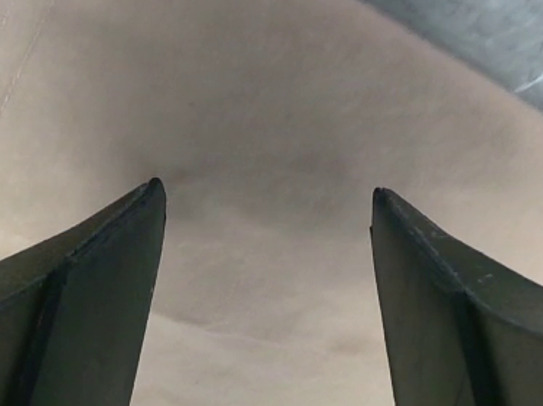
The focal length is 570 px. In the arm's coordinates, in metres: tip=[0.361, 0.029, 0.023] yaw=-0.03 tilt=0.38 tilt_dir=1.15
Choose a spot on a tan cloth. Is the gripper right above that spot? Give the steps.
Tan cloth: at (95, 40)
Spot straight below the gripper: (262, 173)
Gap right in the picture ≈ -0.038 m
Gap up in the picture ≈ 0.042 m
Picture right, in the arm's axes = (cos(yaw), sin(yaw)) = (cos(-0.03), sin(-0.03)) = (1.000, -0.030)
Picture up, in the arm's axes = (-sin(yaw), cos(yaw)) = (0.030, 1.000)
Move = gap right × picture right + gap up × picture up = -0.038 × (1.000, -0.030) + 0.042 × (0.030, 1.000) = (-0.037, 0.043) m
New position = tip + move = (0.361, 0.029) + (-0.037, 0.043) = (0.324, 0.072) m
Length of the move = √((-0.037)² + 0.043²) = 0.057 m
Lined up (within 0.02 m)? 0.057 ≥ 0.02, so no
